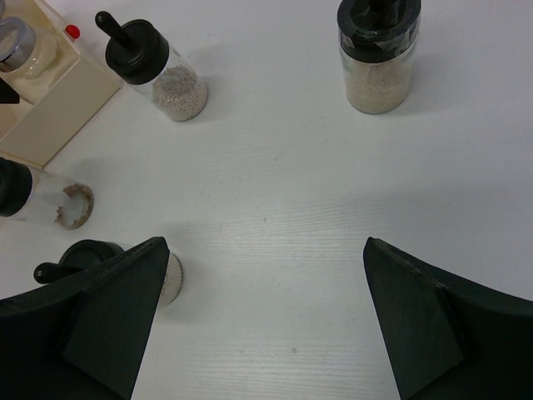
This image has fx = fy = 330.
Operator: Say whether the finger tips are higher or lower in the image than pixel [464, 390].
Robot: In the image, the finger tips appear higher than pixel [464, 390].
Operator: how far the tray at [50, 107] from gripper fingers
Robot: That's about 0.409 m.
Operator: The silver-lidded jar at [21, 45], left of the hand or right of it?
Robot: Looks like left.
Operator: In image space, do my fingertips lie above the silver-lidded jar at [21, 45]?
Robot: No.
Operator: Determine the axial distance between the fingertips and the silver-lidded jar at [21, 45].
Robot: 0.309 m ahead.
